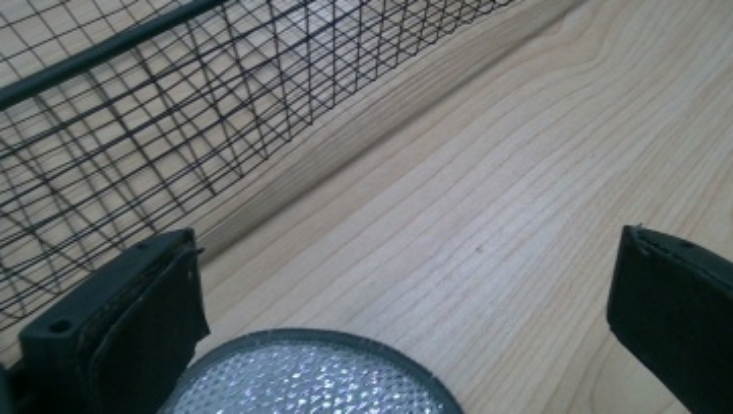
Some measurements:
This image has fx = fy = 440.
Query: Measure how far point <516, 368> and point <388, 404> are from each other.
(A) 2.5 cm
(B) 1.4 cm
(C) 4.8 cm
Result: (C)
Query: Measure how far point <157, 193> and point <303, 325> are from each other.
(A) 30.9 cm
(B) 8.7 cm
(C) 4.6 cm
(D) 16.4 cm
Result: (B)
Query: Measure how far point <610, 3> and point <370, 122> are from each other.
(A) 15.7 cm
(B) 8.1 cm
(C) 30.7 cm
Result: (A)
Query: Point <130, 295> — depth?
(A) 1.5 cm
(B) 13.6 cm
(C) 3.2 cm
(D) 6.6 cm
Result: (D)
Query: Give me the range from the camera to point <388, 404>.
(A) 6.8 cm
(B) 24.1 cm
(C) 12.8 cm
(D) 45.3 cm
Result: (C)
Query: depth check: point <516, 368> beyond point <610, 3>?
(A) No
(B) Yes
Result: (A)
